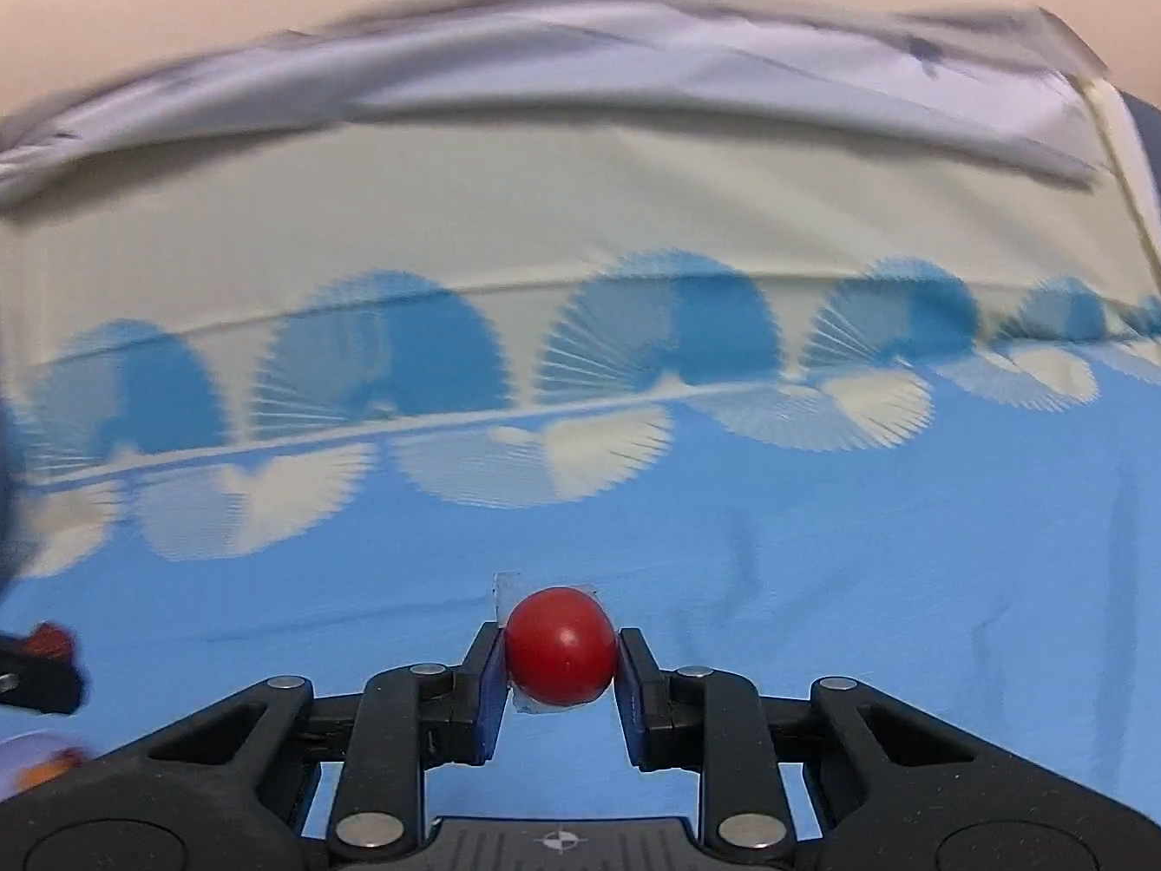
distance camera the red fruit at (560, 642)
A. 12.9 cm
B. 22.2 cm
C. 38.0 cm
A
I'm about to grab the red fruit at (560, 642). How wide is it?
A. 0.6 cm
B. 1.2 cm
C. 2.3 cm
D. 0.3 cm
C
